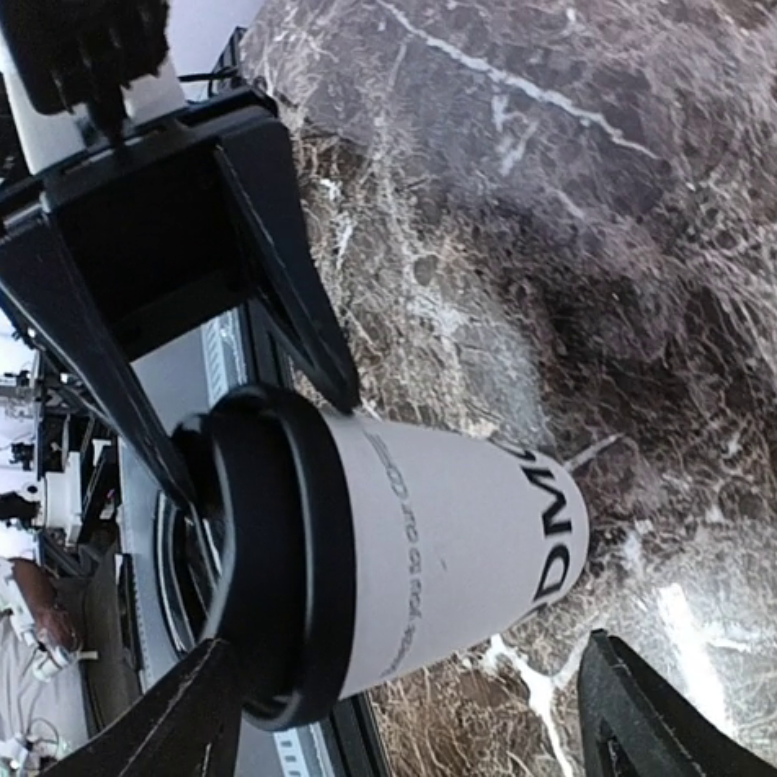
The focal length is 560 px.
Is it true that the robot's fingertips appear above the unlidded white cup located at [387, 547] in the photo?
No.

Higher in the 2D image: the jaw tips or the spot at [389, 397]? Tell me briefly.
The spot at [389, 397] is higher in the 2D image.

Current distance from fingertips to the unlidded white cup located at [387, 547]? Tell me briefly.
1.0 in.

